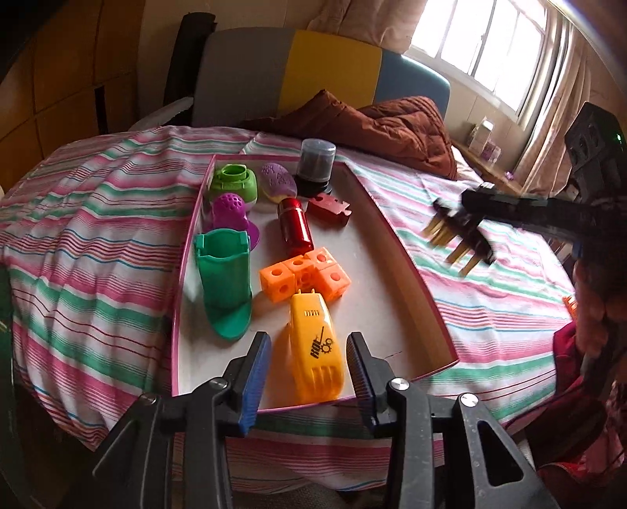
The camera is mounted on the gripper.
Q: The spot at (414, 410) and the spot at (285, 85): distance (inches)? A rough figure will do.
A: approx 42in
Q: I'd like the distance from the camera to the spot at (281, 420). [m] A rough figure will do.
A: Its depth is about 0.13m.
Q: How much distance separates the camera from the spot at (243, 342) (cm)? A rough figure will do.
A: About 16cm.
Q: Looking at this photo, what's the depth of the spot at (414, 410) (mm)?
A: I'd say 61mm.
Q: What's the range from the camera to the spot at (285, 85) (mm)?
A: 751mm.
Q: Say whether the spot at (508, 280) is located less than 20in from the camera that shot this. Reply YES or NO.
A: YES.
